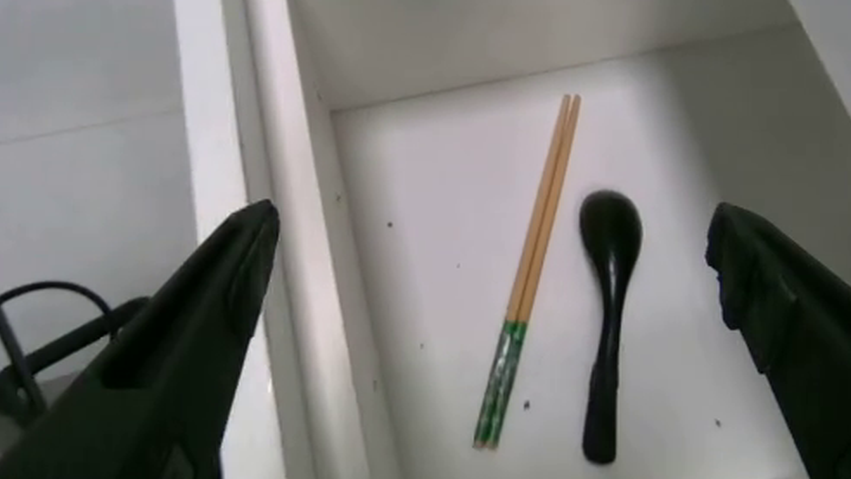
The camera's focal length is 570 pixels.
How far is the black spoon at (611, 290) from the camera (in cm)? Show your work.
Actual span: about 15.0 cm
Endpoints: (610, 190), (614, 457)
Span in the image = sqrt((614 - 610)^2 + (457 - 190)^2) = 267 px
Distance = focal length * actual span / span in the image = 570 * 15.0 / 267 = 32.0 cm
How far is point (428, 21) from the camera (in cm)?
31.1
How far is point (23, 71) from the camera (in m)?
0.770
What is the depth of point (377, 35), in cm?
31.4
